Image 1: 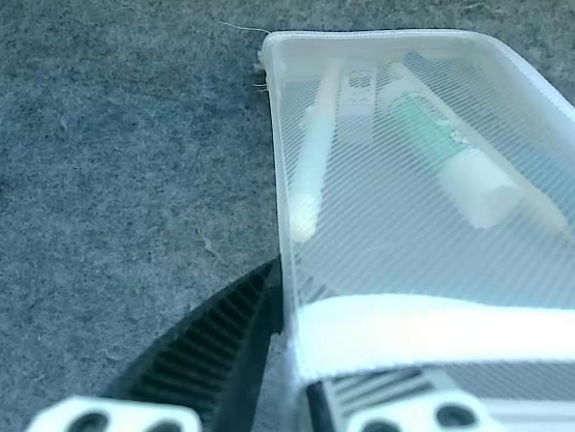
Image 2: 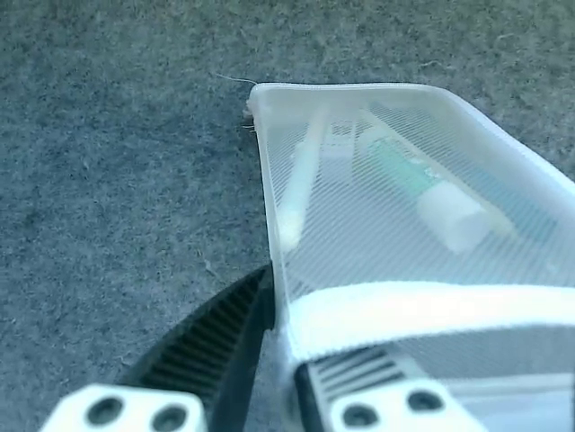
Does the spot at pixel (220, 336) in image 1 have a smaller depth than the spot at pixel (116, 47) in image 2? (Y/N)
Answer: Y
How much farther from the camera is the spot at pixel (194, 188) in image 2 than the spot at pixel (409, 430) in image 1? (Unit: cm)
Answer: 20.8
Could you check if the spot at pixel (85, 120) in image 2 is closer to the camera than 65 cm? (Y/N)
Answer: Y
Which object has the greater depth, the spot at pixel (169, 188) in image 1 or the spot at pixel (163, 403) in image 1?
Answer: spot at pixel (169, 188) in image 1
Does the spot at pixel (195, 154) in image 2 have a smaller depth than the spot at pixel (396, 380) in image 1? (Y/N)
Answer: N
